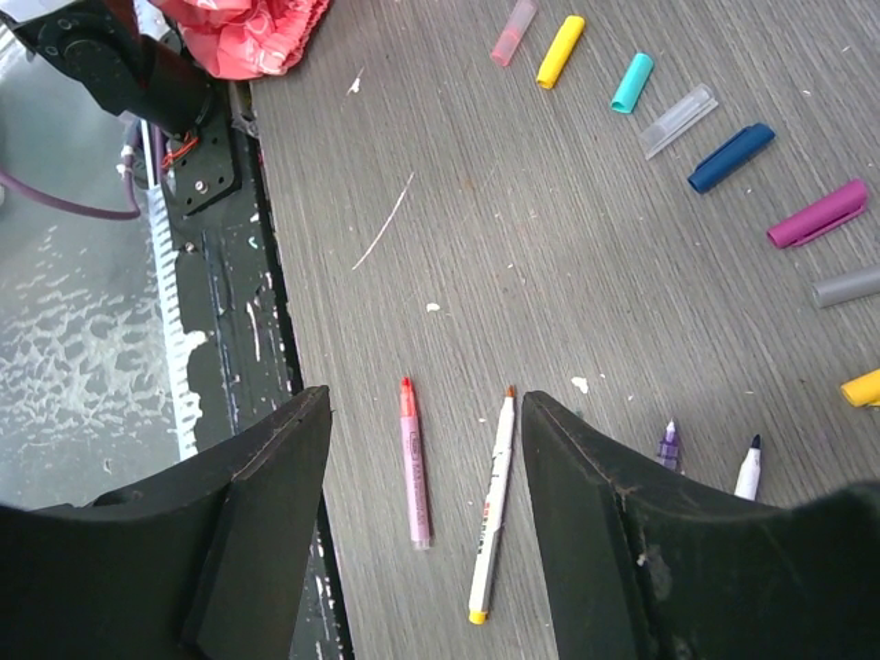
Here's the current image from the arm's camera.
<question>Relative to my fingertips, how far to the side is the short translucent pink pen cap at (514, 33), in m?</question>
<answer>0.055 to the right</answer>
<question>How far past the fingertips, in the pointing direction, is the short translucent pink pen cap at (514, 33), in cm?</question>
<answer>28.7</answer>
